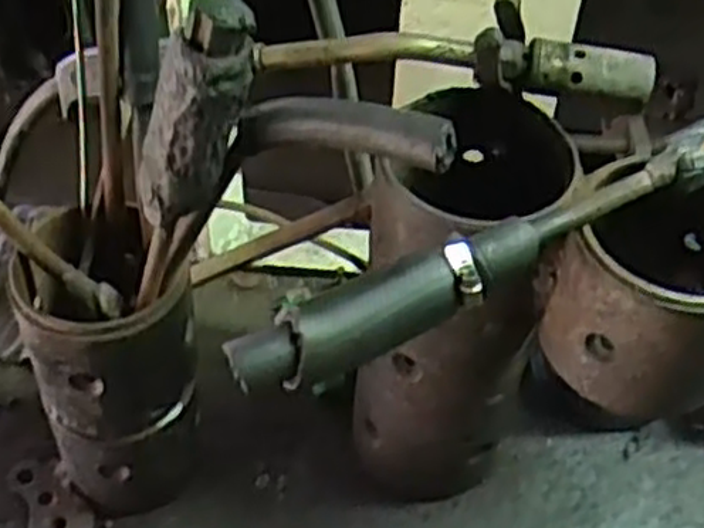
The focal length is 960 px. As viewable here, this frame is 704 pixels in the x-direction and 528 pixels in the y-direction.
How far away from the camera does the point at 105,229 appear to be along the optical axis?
0.462 meters

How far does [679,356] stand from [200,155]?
0.207 m

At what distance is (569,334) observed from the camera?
41.5 centimetres

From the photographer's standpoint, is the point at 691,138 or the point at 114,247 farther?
the point at 114,247

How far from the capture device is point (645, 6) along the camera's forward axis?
2.597 metres

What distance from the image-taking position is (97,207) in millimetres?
457

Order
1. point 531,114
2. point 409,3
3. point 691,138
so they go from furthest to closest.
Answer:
point 409,3
point 531,114
point 691,138

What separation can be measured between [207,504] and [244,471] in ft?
0.095

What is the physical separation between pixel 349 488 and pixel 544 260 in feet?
0.708

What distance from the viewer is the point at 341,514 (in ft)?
1.828

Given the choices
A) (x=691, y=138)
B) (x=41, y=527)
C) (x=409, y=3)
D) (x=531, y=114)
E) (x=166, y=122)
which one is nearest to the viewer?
(x=166, y=122)

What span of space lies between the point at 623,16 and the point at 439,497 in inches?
91.89

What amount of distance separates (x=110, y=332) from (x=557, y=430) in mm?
303

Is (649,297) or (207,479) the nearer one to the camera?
(649,297)

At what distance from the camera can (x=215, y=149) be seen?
1.190 ft

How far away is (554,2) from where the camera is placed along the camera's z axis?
0.677m

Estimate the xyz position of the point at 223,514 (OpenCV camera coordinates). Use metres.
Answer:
(-0.074, 0.144, 0.554)

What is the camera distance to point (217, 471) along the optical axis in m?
0.571

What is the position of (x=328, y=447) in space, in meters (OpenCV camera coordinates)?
(-0.014, 0.111, 0.583)

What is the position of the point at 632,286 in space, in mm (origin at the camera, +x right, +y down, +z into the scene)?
(110, 9, 374)

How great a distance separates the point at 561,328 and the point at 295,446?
0.221 metres

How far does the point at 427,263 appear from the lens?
0.362m

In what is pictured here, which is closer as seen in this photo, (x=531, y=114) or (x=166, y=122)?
(x=166, y=122)
